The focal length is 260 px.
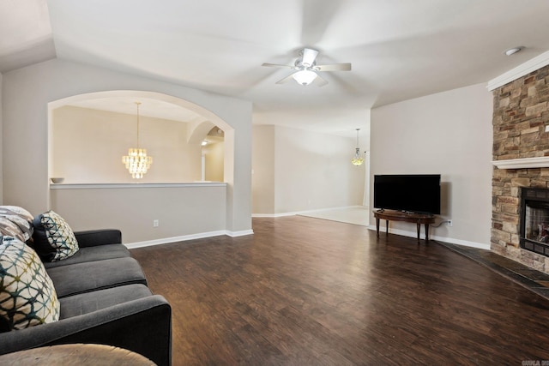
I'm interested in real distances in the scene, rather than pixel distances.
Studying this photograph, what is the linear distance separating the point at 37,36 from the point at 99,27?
0.71m

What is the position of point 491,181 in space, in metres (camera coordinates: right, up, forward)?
(3.50, 0.03, 4.16)

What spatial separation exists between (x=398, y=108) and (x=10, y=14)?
18.9 feet

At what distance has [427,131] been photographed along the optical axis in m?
4.92

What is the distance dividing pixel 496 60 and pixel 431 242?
2.99 m

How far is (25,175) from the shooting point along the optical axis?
3275mm

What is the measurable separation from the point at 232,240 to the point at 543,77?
5.06m

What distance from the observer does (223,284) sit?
2.84 meters

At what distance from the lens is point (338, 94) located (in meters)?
4.78

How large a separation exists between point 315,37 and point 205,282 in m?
2.95

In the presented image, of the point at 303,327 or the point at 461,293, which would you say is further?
the point at 461,293

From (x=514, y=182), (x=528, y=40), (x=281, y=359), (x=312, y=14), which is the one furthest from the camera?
(x=514, y=182)

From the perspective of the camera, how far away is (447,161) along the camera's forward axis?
467 centimetres

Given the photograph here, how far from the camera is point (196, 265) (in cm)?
344

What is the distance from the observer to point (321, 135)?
29.4 feet

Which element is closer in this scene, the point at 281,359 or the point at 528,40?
the point at 281,359

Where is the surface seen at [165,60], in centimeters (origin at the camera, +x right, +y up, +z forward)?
(-143, 162, 341)

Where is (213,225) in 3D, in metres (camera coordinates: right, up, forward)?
(-1.23, -0.86, 5.17)

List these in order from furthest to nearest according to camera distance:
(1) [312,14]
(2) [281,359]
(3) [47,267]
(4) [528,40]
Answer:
(4) [528,40], (1) [312,14], (3) [47,267], (2) [281,359]

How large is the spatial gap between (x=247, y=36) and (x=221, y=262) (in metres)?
2.82

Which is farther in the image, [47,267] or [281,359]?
[47,267]

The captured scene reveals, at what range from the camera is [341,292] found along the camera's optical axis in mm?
2639

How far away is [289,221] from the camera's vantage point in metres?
6.92
